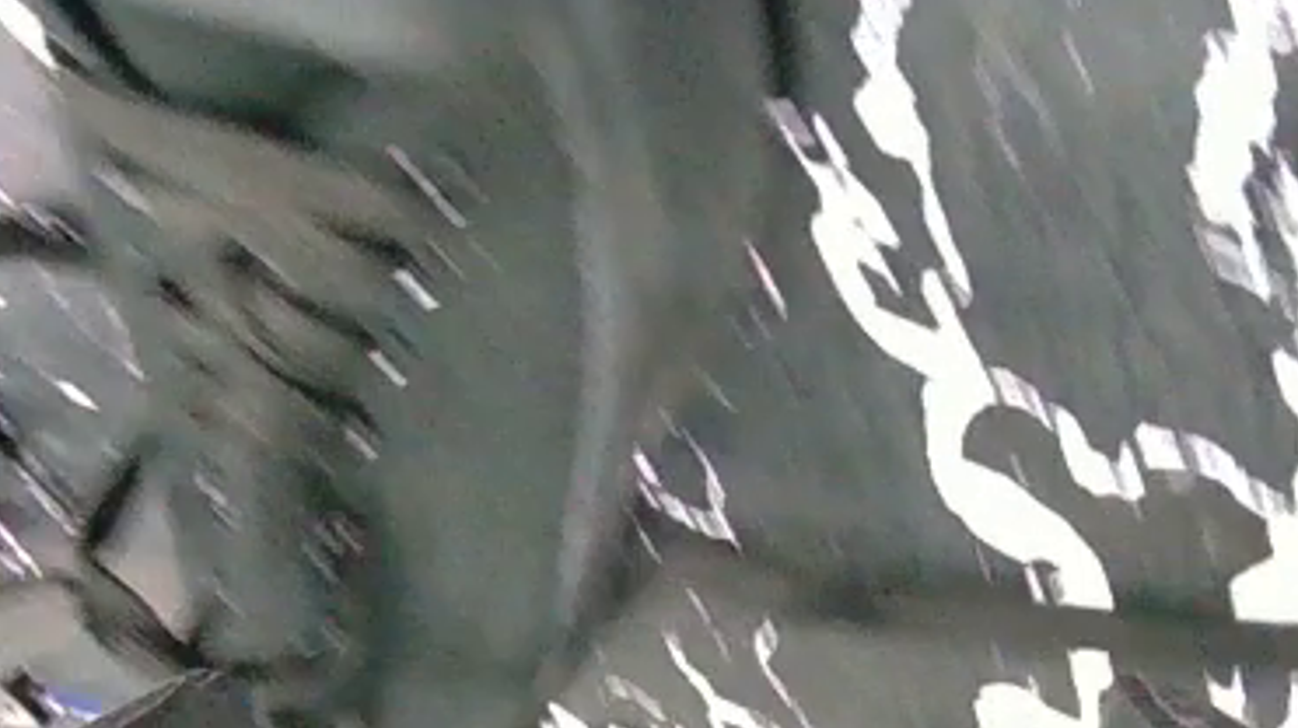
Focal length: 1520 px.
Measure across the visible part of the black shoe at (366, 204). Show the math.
Real size ≈ 8.5 cm
Endpoints: (107, 269), (759, 108)
Size in pixels = √((759 - 107)² + (269 - 108)²) = 672 px
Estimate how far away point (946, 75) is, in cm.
17.5
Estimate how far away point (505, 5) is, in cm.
14.0
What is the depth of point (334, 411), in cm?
19.4
